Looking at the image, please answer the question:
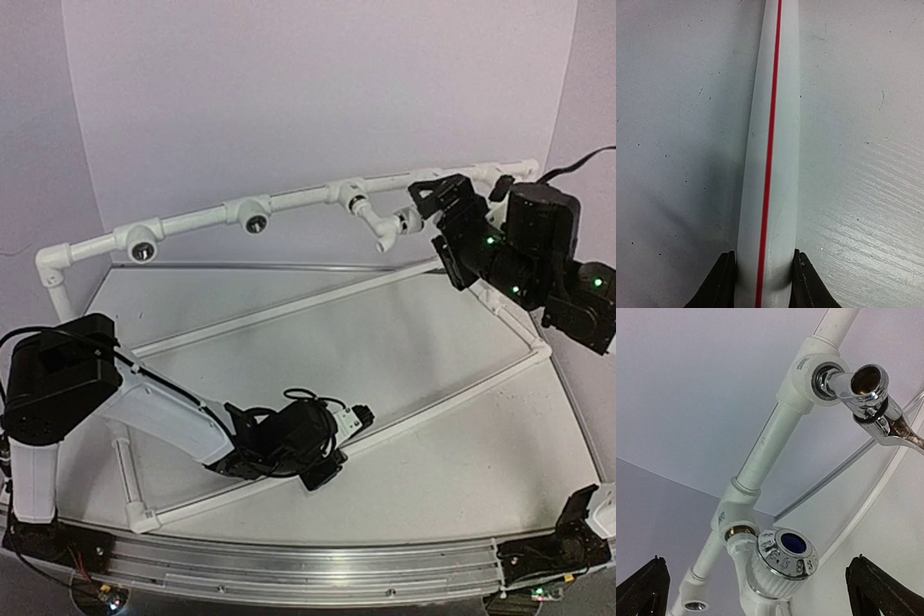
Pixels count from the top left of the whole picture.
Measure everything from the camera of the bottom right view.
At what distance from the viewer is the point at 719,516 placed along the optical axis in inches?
7.96

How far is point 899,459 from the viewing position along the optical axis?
0.49 metres

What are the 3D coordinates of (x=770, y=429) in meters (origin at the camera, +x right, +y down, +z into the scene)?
(0.000, -0.028, 0.186)

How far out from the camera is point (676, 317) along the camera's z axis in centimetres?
41.0

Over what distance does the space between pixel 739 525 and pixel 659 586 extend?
108 mm

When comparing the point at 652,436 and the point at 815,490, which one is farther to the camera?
the point at 815,490

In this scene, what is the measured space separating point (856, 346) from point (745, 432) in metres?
0.40

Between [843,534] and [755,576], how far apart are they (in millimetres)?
495

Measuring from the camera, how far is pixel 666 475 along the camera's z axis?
86.9cm

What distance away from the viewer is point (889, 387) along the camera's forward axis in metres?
0.52

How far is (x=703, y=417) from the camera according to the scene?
0.64m

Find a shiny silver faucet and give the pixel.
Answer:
(871, 395)

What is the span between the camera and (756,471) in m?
0.20

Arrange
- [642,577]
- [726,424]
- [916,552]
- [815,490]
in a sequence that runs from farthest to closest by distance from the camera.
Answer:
[815,490]
[726,424]
[916,552]
[642,577]

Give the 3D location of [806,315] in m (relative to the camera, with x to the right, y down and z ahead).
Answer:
(0.084, -0.320, 0.410)

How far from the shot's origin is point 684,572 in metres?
0.70

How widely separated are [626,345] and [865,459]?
2.488 ft

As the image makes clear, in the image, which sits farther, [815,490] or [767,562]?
[815,490]
